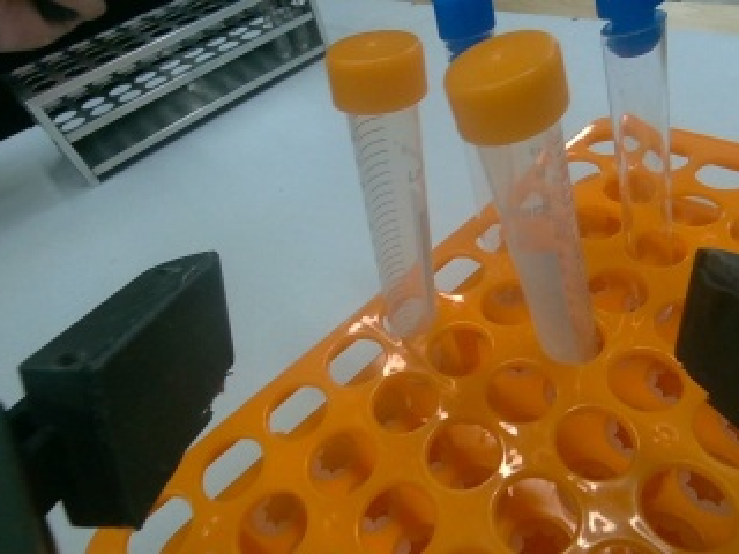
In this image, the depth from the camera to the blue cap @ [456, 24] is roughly 131 millimetres.
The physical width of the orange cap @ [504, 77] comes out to 19 millimetres.
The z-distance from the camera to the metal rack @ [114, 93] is 389 millimetres.
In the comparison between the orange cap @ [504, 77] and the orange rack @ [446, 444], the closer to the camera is the orange cap.
